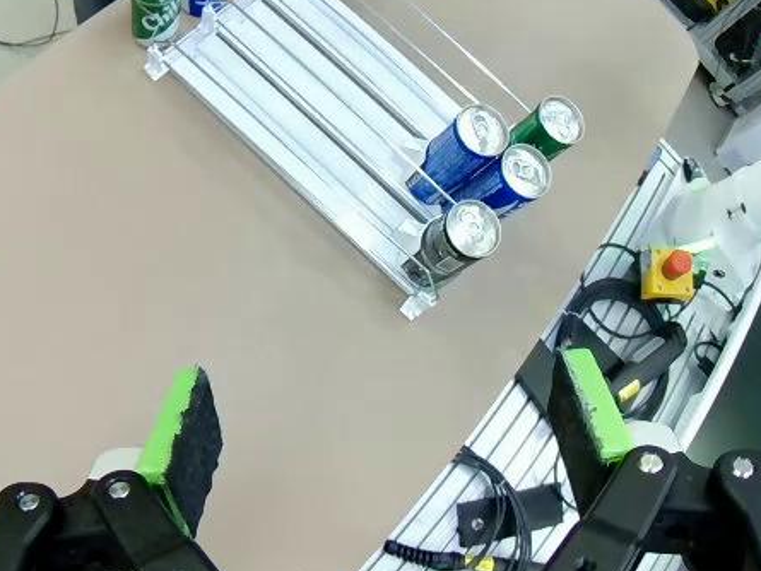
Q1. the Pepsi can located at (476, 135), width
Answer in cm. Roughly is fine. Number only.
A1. 5

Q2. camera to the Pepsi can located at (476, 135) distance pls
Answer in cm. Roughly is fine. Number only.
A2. 53

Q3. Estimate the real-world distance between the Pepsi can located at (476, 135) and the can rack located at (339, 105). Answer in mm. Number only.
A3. 182

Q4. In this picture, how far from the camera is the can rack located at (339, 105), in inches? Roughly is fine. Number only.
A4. 26

